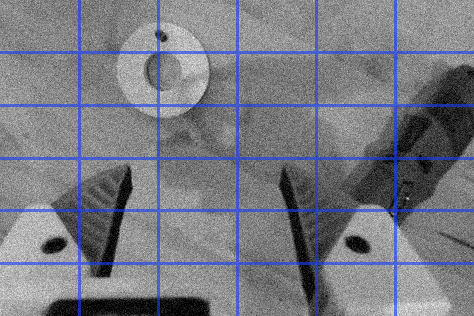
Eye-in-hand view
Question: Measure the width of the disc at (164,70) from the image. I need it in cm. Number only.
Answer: 8.8

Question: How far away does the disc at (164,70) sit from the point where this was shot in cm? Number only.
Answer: 32.0

